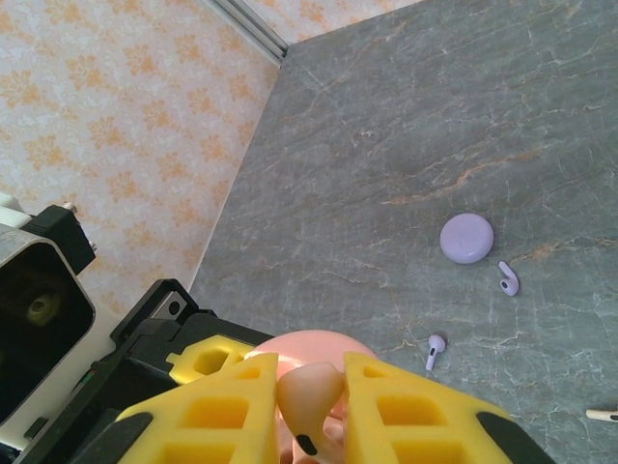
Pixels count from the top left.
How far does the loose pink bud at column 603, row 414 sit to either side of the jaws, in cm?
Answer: Right by 20.0 centimetres
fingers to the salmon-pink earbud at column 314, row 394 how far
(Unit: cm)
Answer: 1.1 centimetres
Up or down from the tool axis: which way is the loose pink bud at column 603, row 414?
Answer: Down
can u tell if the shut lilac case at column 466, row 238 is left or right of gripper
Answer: Right
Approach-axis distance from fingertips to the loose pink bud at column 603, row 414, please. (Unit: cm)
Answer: 10.7 centimetres
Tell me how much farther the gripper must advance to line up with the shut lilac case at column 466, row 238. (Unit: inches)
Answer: 9.7 inches
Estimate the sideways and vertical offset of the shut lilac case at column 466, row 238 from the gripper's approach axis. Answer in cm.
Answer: Right by 14.5 centimetres / down by 9.1 centimetres
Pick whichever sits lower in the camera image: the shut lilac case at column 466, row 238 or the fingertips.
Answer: The fingertips
